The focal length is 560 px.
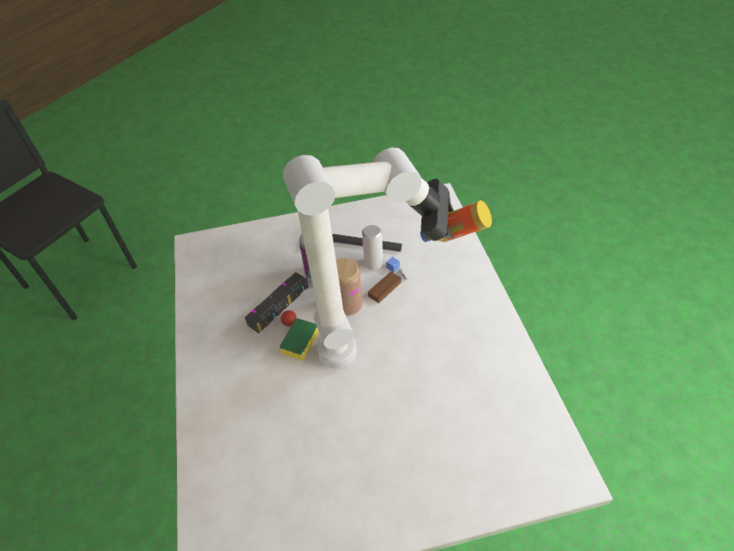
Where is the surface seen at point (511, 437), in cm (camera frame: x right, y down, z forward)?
(32.2, 36.0, 124.6)

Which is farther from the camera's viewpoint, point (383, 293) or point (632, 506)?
point (632, 506)

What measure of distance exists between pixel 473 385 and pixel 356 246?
1.801 ft

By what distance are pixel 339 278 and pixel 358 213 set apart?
16.53 inches

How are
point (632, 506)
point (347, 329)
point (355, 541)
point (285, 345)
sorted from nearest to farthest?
point (355, 541), point (347, 329), point (285, 345), point (632, 506)

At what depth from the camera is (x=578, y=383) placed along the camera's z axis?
2350 mm

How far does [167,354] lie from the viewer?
2536 millimetres

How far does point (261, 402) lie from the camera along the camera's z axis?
1.33 metres

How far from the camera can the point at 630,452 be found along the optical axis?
214.9cm

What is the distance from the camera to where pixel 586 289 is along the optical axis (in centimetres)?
267.1

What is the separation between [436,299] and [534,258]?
1470mm

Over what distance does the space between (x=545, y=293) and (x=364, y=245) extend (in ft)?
4.73

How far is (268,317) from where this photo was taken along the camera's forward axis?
4.795ft

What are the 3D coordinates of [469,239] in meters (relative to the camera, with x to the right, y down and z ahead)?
(0.301, -0.107, 1.649)

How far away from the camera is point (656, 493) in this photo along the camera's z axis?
80.50 inches

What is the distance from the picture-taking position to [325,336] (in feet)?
4.20

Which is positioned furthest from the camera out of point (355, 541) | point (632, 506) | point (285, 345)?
point (632, 506)

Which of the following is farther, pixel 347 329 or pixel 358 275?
pixel 358 275

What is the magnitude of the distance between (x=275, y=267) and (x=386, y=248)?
325 mm

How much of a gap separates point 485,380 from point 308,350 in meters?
0.44

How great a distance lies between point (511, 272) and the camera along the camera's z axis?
276.3cm

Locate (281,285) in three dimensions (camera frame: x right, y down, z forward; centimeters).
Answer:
(-23.2, 2.6, 151.6)
